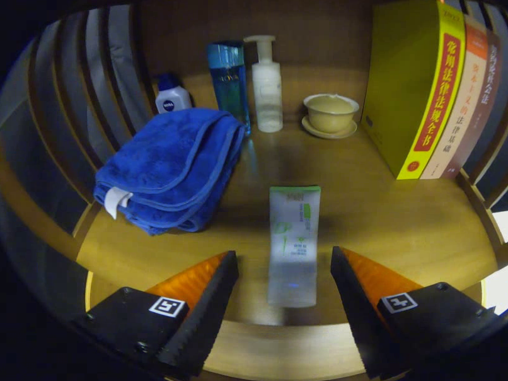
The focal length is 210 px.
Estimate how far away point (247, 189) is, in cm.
24.0
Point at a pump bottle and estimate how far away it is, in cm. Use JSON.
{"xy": [266, 86], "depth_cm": 28.5}
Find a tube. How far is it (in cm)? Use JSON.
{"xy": [293, 241], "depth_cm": 18.5}
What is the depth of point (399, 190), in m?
0.23
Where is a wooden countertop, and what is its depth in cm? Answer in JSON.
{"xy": [379, 217], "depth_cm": 20.4}
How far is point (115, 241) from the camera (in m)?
0.17
